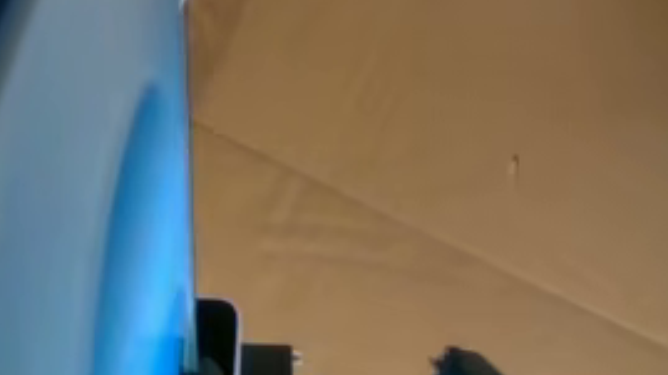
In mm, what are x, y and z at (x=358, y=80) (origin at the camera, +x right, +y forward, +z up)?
(27, 938, 125)

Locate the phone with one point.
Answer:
[8,157]

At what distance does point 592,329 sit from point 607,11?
1.167ft

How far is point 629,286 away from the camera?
0.937m

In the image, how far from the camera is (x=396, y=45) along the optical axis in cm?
93.7

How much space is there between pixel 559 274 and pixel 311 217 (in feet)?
0.928

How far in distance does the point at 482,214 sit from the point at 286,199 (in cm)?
22.2

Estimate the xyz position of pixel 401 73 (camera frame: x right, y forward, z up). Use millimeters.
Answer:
(76, 938, 133)

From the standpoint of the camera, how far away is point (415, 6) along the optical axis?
0.936m

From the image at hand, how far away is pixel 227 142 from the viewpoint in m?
0.939

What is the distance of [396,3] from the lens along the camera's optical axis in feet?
3.073

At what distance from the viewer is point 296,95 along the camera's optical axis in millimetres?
939

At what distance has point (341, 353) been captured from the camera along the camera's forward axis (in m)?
0.936

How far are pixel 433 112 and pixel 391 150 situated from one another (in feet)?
0.212

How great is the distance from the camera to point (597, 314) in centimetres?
93.7
